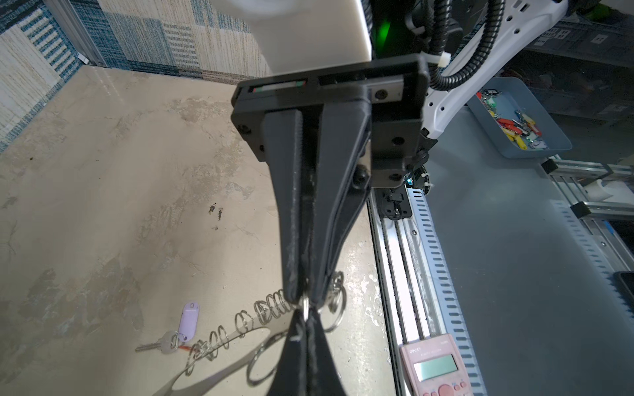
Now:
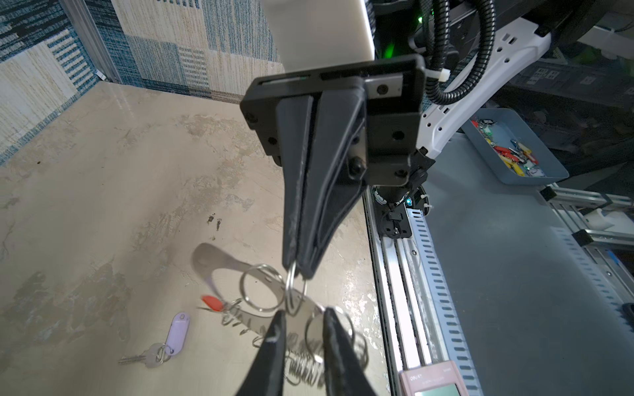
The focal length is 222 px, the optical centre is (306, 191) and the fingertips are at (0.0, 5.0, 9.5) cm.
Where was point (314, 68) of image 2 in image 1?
[304, 71]
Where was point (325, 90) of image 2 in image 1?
[326, 103]
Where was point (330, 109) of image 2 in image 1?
[334, 127]
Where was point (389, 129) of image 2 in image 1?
[389, 135]
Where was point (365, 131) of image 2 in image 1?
[370, 143]
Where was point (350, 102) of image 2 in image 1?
[356, 118]
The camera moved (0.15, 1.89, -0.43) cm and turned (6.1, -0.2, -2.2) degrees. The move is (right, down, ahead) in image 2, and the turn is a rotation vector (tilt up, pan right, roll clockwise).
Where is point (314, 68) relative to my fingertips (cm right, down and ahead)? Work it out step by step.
Match in image 1: (304, 71)
Lens distortion: small
Corrected for the turn = (304, 71) rotated by (-6.1, 0.2, 2.2) degrees = (309, 100)
Disparity in y = 100 - 68 = 32 px
Pixels from centre = 100 - 191 = -91 px
Depth = (focal length * move down - pixels from centre * move ahead) / disparity = (222 * 1.89 - (-91) * (-0.43)) / 32 = (419.58 - 39.13) / 32 = 380.45 / 32 = 11.9 cm
Right of the camera: about 0.4 cm
Down from the camera: about -6.2 cm
From the fingertips = (right, down, depth) - fingertips = (0.4, -6.2, 11.9) - (0.0, 5.0, 9.5) = (0.4, -11.2, 2.4) cm
Between the fingers? no
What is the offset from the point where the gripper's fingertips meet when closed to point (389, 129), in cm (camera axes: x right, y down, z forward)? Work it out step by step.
Match in image 1: (389, 135)
Lens distortion: small
Corrected for the turn = (389, 135) rotated by (-6.1, 0.2, 2.2) degrees = (390, 163)
Disparity in y = 163 - 129 = 34 px
Pixels from centre = 163 - 191 = -28 px
Depth = (focal length * move down - pixels from centre * move ahead) / disparity = (222 * 1.89 - (-28) * (-0.43)) / 34 = (419.58 - 12.04) / 34 = 407.54 / 34 = 12.0 cm
Right of the camera: about 4.5 cm
Down from the camera: about -3.1 cm
From the fingertips = (right, down, depth) - fingertips = (4.5, -3.1, 12.0) - (0.0, 5.0, 9.5) = (4.5, -8.1, 2.5) cm
Between the fingers? no
